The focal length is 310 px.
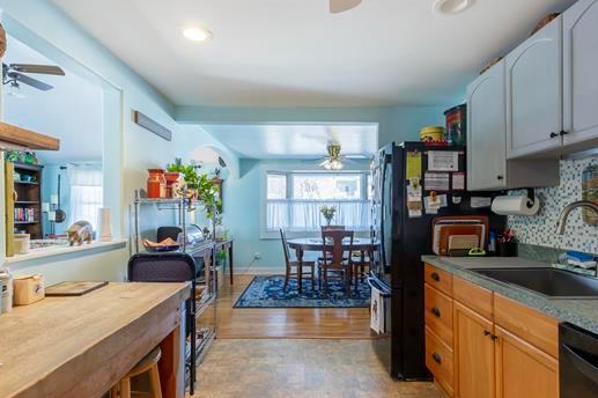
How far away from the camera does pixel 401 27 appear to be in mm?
1830

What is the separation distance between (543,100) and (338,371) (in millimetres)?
2134

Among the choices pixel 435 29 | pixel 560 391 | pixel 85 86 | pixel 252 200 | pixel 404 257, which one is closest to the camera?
pixel 560 391

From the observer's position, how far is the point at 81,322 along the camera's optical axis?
1.10m

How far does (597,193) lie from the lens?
157 centimetres

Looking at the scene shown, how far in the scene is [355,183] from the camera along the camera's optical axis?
611cm

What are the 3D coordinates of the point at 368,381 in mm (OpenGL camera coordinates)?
(493, -1296, -2167)

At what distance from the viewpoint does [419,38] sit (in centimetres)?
195

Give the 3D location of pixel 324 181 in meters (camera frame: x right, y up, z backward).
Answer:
(0.50, 0.34, -6.13)

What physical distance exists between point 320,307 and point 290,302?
0.42m

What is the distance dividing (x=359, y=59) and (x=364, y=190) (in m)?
4.01

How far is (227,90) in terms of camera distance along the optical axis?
2.80 m

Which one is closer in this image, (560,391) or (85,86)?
(560,391)

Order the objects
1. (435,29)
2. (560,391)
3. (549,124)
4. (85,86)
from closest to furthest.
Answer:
(560,391)
(549,124)
(435,29)
(85,86)

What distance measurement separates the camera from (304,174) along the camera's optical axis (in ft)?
20.1

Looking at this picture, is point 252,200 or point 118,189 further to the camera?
point 252,200

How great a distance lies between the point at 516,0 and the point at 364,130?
7.33 feet

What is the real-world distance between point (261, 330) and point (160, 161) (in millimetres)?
1899

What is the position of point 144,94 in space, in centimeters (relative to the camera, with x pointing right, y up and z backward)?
(-125, 84, -261)

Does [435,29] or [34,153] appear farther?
[34,153]

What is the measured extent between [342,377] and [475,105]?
2.13 meters

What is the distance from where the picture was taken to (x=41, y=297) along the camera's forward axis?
1385mm

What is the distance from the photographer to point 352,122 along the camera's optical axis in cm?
319
